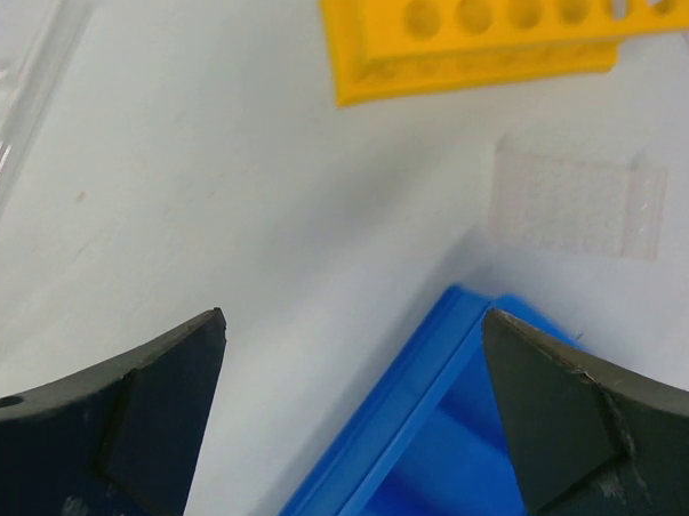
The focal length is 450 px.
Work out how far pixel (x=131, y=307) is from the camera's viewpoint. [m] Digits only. 0.318
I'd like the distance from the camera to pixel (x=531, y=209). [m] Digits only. 0.363
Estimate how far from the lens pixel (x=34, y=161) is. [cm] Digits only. 30.2
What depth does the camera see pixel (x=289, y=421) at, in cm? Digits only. 34.1
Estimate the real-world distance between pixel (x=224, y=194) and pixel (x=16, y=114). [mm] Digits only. 141
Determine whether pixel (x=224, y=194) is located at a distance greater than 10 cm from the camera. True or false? True
